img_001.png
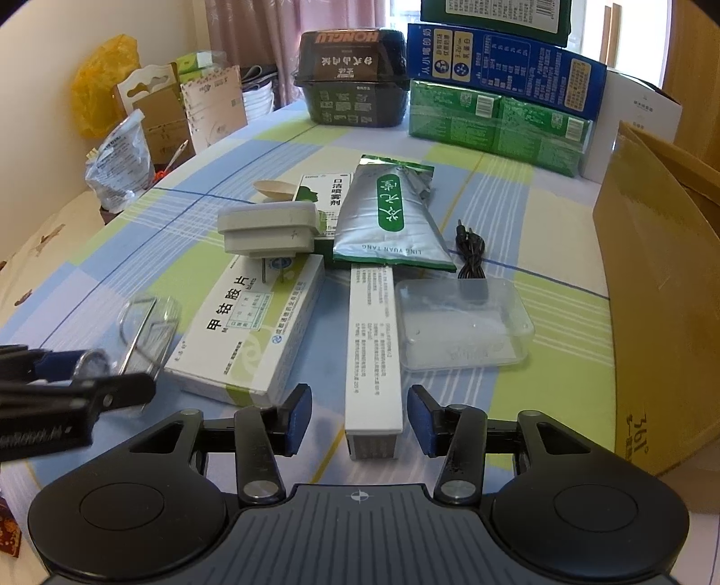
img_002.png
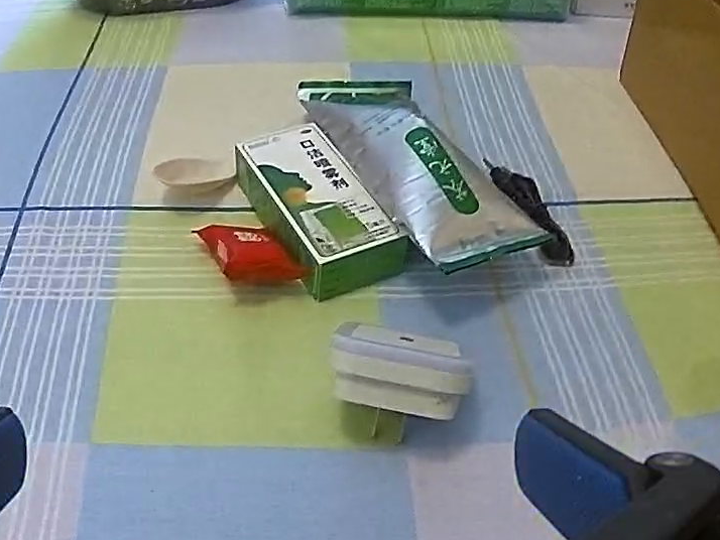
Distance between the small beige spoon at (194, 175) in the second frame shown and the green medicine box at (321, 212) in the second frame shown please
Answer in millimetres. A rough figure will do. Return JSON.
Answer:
{"answer_mm": 94}
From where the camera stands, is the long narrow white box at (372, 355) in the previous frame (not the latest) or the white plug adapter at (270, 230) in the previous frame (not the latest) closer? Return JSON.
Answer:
{"answer": "long narrow white box"}
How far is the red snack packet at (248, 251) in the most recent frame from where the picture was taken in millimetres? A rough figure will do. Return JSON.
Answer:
{"answer_mm": 403}
